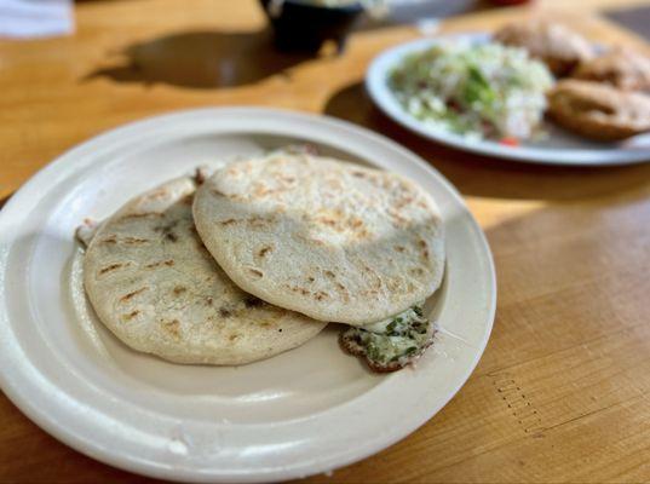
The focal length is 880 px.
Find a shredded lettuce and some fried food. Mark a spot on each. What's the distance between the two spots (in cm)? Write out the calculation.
Shredded lettuce: pixel (473, 88), depth: about 64.8 cm
Fried food: pixel (548, 44), depth: about 70.1 cm
Difference in the image plane: about 8.2 cm
Depth difference = 70.1 - 64.8 = 5.3 cm
Distance = sqrt(difference in the image plane^2 + depth difference^2) = sqrt(8.2^2 + 5.3^2) = 9.8 cm
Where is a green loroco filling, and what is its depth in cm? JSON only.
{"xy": [393, 338], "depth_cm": 44.8}
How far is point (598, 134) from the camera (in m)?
0.619
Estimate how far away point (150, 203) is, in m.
0.492
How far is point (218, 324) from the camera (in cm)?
44.3
